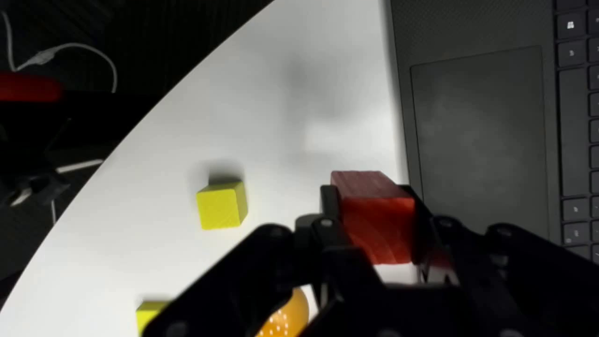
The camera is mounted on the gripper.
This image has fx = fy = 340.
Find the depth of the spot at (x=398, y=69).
24.8 centimetres.
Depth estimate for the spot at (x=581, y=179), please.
25.1 centimetres.
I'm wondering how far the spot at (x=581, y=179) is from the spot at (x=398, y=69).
15.7 centimetres.
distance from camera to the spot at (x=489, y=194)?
25.9 centimetres.
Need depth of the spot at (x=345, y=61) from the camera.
25.4 centimetres.
